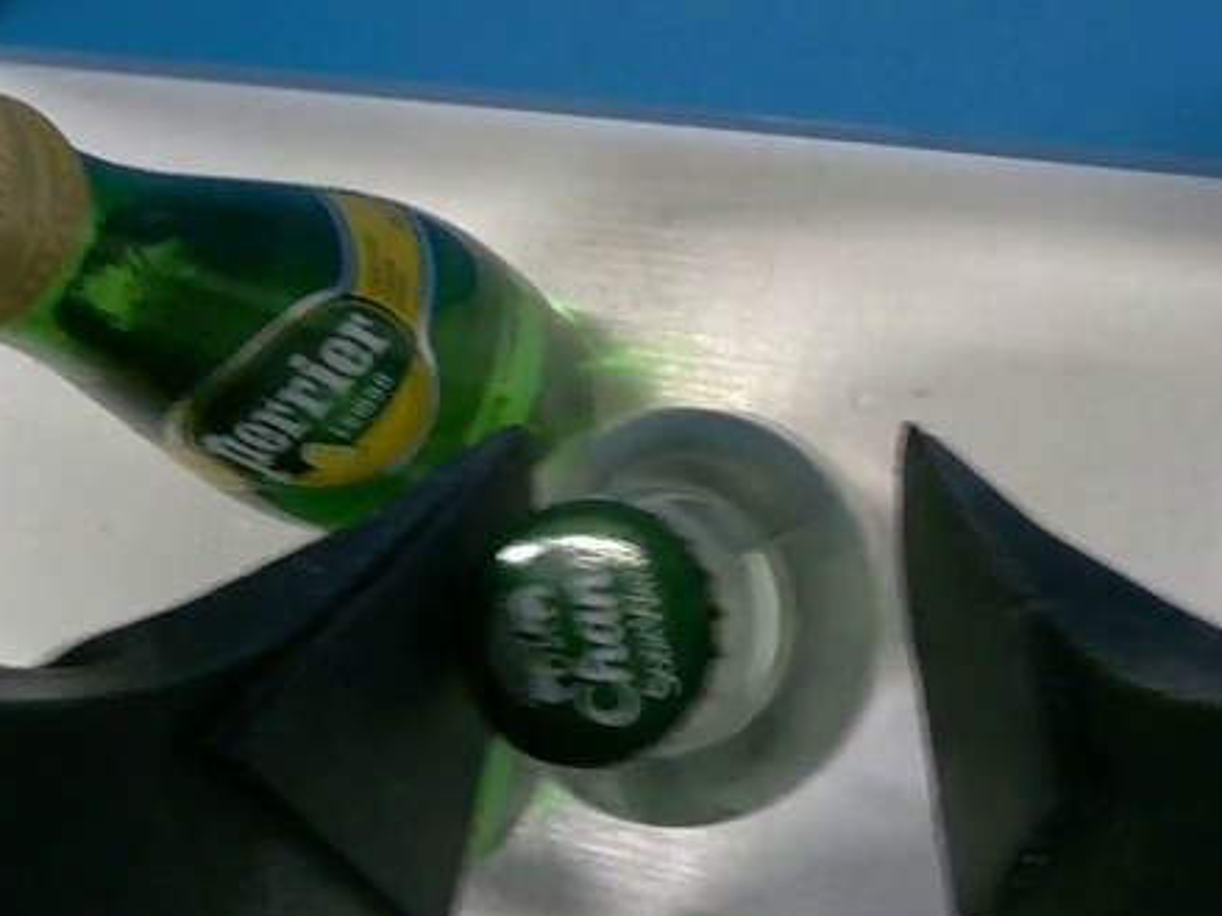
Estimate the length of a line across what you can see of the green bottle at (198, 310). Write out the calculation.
True size: about 4.1 cm
Edges: (160, 443), (236, 178)
Size in pixels = sqrt((236 - 160)^2 + (443 - 178)^2) = 276 px
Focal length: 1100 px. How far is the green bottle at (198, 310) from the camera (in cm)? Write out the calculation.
Distance from the camera = focal length * true size / size in pixels = 1100 * 4.1 / 276 = 16.3 cm
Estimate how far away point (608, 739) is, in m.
0.11
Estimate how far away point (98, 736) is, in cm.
5.3
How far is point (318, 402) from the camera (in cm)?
16.7
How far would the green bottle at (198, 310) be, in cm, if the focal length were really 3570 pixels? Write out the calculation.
Distance from the camera = focal length * true size / size in pixels = 3570 * 4.1 / 276 = 53.0 cm
